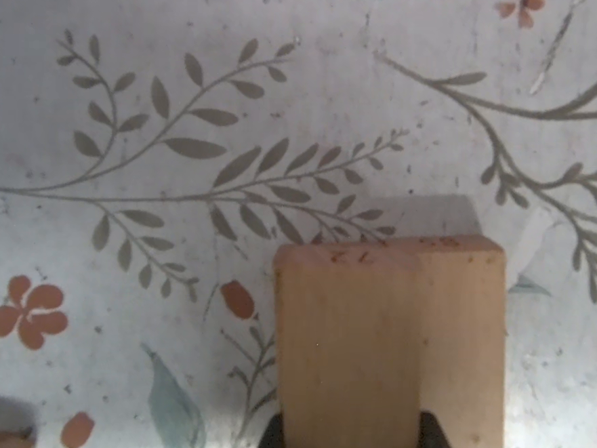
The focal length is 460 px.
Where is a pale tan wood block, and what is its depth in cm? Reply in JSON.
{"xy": [352, 291], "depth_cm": 8.1}
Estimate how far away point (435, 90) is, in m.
0.107
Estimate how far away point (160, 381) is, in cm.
11.0
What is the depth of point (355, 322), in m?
0.082
